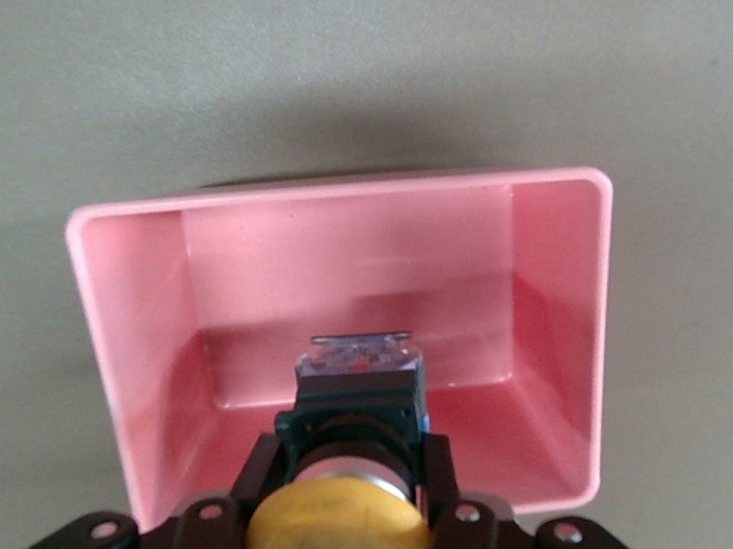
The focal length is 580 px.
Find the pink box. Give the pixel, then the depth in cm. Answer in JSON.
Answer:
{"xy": [561, 304], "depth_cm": 19.1}

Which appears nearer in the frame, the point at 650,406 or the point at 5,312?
the point at 5,312

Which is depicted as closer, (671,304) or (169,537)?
(169,537)

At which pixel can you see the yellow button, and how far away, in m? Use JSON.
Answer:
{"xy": [338, 543], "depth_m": 0.110}

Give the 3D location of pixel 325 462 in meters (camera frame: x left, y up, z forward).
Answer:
(0.009, -0.041, 0.125)

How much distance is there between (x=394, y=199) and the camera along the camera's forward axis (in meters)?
0.22

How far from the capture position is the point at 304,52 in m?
0.21

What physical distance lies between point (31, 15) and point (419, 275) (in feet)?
0.55

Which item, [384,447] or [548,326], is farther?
[548,326]

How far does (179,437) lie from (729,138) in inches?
9.44

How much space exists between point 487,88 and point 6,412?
23.3cm

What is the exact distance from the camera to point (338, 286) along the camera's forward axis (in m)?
0.23

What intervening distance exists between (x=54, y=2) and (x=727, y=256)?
0.28 meters

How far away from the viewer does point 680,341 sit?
24.8cm

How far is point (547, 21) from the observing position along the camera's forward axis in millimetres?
206

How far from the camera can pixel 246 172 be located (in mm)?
217

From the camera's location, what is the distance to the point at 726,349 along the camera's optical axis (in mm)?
250

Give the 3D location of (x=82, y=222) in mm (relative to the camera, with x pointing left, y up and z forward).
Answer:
(72, 13, 148)

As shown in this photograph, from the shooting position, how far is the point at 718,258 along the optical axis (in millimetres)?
237
